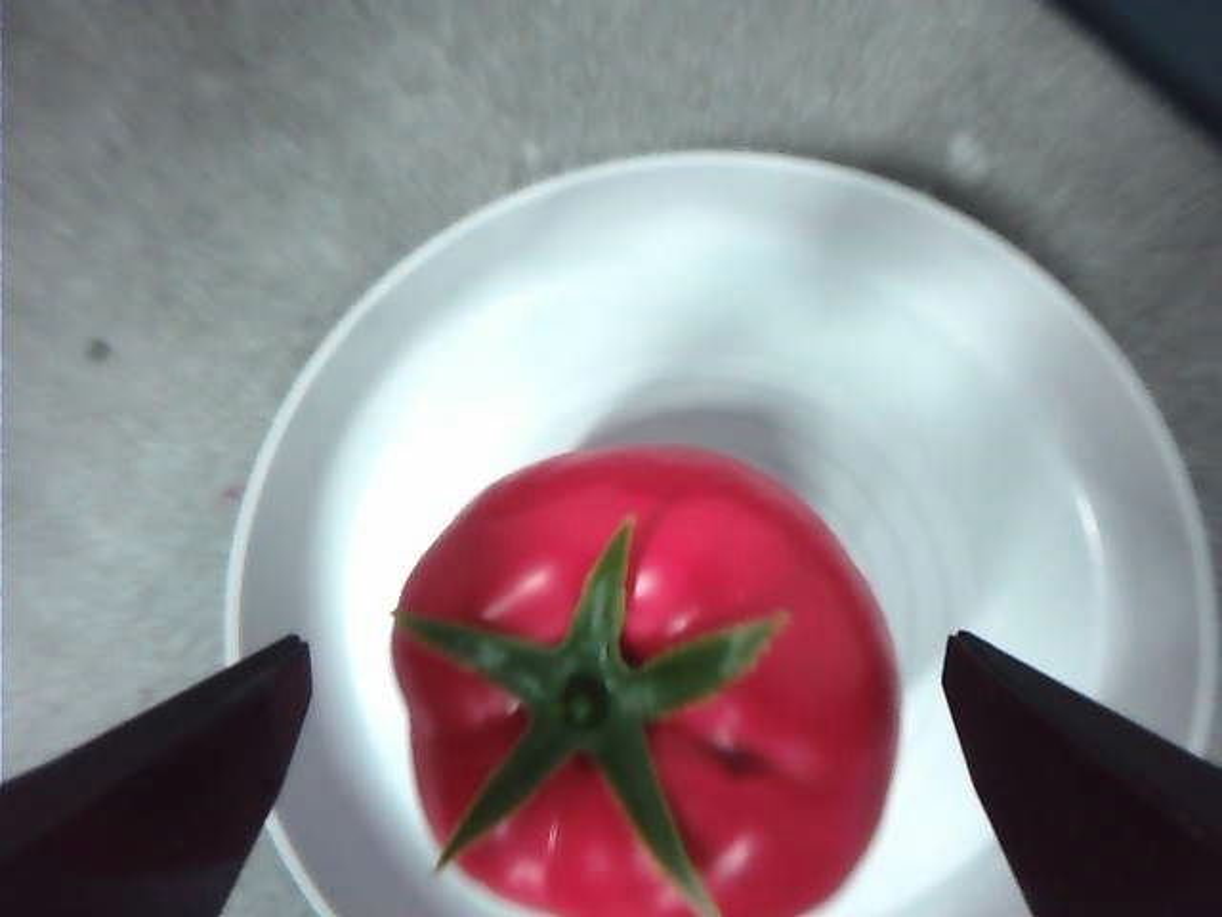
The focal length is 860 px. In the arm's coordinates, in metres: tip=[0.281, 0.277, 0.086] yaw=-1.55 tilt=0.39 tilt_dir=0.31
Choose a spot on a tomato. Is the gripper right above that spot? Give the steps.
Tomato: pixel (770, 749)
Going straight down, the gripper lands at: (633, 662)
Gap right in the image ~ 0.019 m
Gap up in the image ~ -0.007 m
Image right, in the arm's axes = (cos(yaw), sin(yaw)) = (cos(-1.55), sin(-1.55)) = (0.021, -1.000)
Image up, in the arm's axes = (-sin(yaw), cos(yaw)) = (1.000, 0.021)
Move = gap right * image right + gap up * image up = 0.019 * (0.021, -1.000) + (-0.007) * (1.000, 0.021) = (-0.007, -0.019) m
Goal = tip + move = (0.281, 0.277) + (-0.007, -0.019) = (0.274, 0.258) m
Length of the move = sqrt((-0.007)**2 + (-0.019)**2) = 0.02025 m
Lined up (within 0.02 m)? 0.02025 >= 0.02, so no
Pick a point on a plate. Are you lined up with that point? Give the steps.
Plate: pixel (795, 316)
Going straight down, the gripper lands at: (633, 662)
Gap right in the image ~ 0.026 m
Gap up in the image ~ 0.058 m
Image right, in the arm's axes = (cos(yaw), sin(yaw)) = (cos(-1.55), sin(-1.55)) = (0.021, -1.000)
Image up, in the arm's axes = (-sin(yaw), cos(yaw)) = (1.000, 0.021)
Move = gap right * image right + gap up * image up = 0.026 * (0.021, -1.000) + 0.058 * (1.000, 0.021) = (0.059, -0.025) m
Goal = tip + move = (0.281, 0.277) + (0.059, -0.025) = (0.340, 0.252) m
Length of the move = sqrt(0.059**2 + (-0.025)**2) = 0.064 m
Lined up (within 0.02 m)? 0.064 >= 0.02, so no
